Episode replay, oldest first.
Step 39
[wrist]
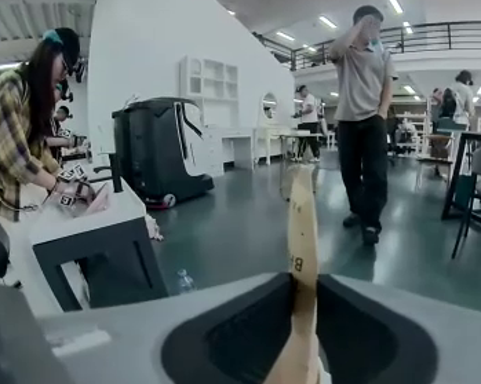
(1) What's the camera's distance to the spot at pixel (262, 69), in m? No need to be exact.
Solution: 4.1 m
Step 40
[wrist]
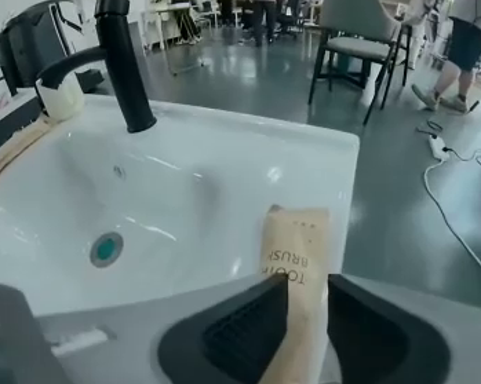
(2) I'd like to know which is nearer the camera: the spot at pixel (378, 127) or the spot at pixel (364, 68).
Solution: the spot at pixel (378, 127)
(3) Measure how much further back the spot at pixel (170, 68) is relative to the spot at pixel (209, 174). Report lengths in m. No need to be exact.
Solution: 2.2 m
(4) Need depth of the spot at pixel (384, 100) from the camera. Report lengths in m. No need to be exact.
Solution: 1.2 m
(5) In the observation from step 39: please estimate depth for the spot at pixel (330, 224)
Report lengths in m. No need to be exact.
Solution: 1.5 m
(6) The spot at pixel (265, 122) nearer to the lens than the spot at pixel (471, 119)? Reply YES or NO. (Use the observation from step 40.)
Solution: YES
